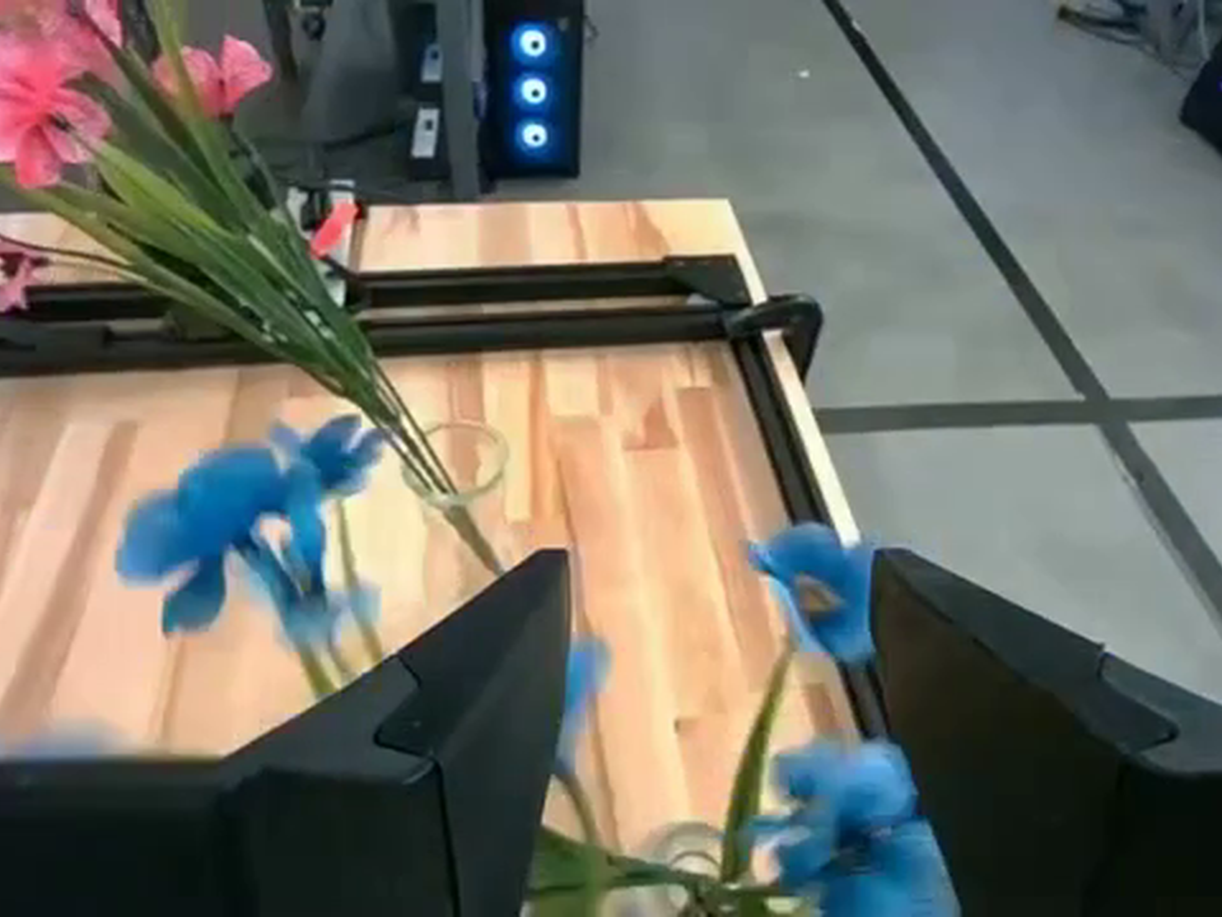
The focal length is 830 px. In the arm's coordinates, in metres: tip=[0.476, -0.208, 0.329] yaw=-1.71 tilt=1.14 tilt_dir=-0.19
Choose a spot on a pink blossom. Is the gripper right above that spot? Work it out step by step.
Pink blossom: pixel (36, 123)
Going straight down, the gripper lands: below the picture
Offset right in the picture ≈ -0.162 m
Offset up in the picture ≈ 0.133 m
Picture right, in the arm's axes = (cos(yaw), sin(yaw)) = (cos(-1.71), sin(-1.71)) = (-0.139, -0.990)
Picture up, in the arm's axes = (-sin(yaw), cos(yaw)) = (0.990, -0.139)
Move = offset right × picture right + offset up × picture up = -0.162 × (-0.139, -0.990) + 0.133 × (0.990, -0.139) = (0.154, 0.142) m
Goal = tip + move = (0.476, -0.208) + (0.154, 0.142) = (0.630, -0.066) m
Distance to move = √(0.154² + 0.142²) = 0.209 m
Lined up (within 0.02 m)? 0.209 ≥ 0.02, so no
